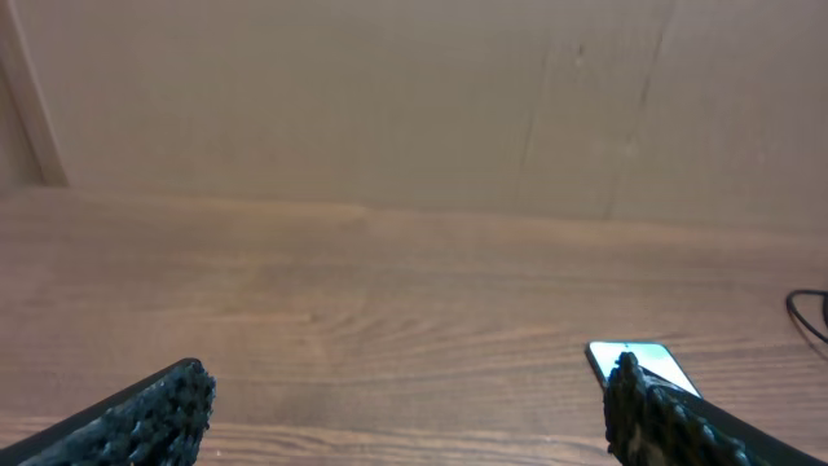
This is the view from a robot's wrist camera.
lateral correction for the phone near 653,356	right
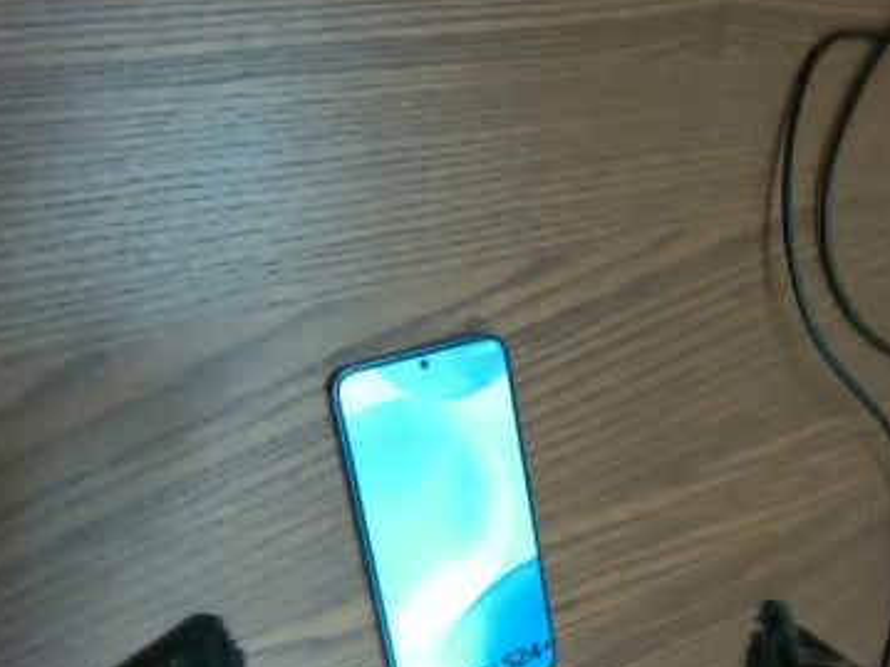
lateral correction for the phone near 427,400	left
